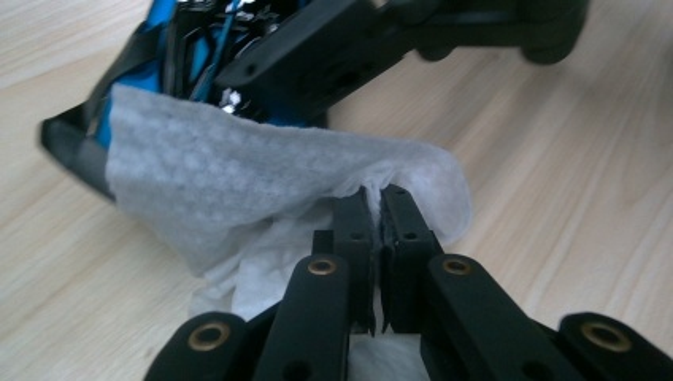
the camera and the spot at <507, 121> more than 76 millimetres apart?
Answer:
Yes.
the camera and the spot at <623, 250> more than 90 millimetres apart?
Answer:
Yes.
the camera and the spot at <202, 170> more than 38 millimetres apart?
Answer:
Yes.
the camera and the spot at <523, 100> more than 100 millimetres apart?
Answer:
Yes.
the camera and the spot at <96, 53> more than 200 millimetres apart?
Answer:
No.
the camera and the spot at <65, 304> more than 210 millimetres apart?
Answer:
No.
